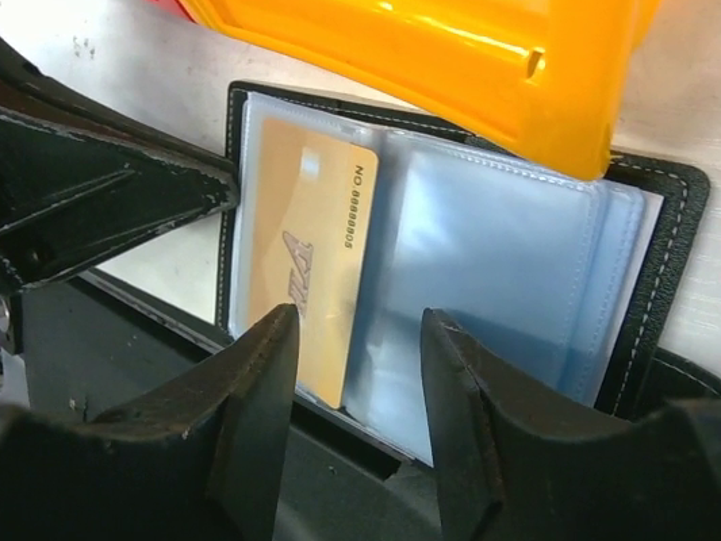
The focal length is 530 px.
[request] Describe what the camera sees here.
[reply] A black-edged card holder with clear plastic sleeves lies open, with a gold card in one sleeve. An orange plastic object is at the top on a pale surface, and black gripper parts reach in from the left and the bottom.
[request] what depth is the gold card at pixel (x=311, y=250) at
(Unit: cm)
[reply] It's about 17.6 centimetres away.
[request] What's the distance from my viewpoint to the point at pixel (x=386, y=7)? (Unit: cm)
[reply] The camera is 9.7 centimetres from the point at pixel (x=386, y=7).
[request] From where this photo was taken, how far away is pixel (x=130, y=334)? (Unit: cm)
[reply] I'd say 29.4 centimetres.
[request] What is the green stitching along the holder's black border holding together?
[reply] The stitching on the black border is whitish or grey, not green.
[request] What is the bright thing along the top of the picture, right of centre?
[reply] An orange plastic object with a raised rim
